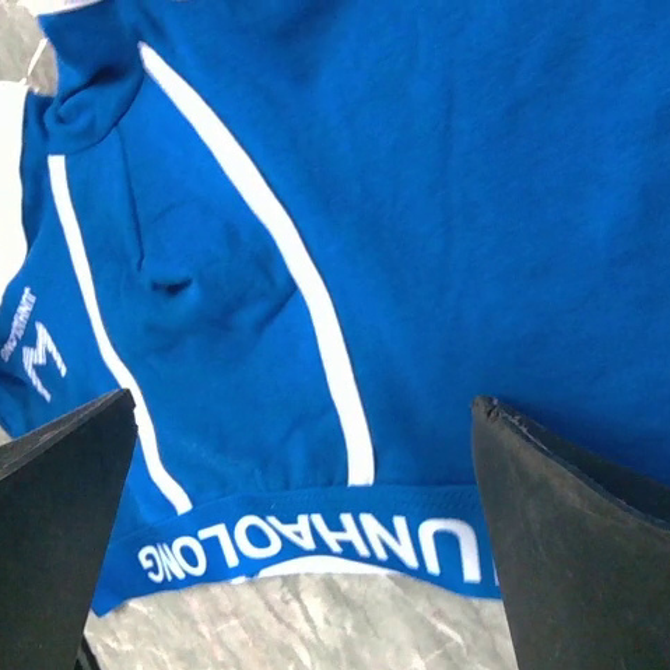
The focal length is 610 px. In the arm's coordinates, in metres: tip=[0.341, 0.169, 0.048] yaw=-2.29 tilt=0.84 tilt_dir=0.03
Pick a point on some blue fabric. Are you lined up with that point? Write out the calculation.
Blue fabric: pixel (497, 146)
Where the gripper would land if lowered straight down: (369, 372)
Offset right in the image: about 0.032 m
Offset up in the image: about 0.062 m
Image right, in the arm's axes = (cos(yaw), sin(yaw)) = (cos(-2.29), sin(-2.29)) = (-0.659, -0.752)
Image up, in the arm's axes = (-sin(yaw), cos(yaw)) = (0.752, -0.659)
Move = offset right * image right + offset up * image up = 0.032 * (-0.659, -0.752) + 0.062 * (0.752, -0.659) = (0.026, -0.065) m
New position = tip + move = (0.341, 0.169) + (0.026, -0.065) = (0.367, 0.104) m
Length of the move = sqrt(0.026^2 + (-0.065)^2) = 0.070 m
Lined up (within 0.02 m)? 0.070 >= 0.02, so no
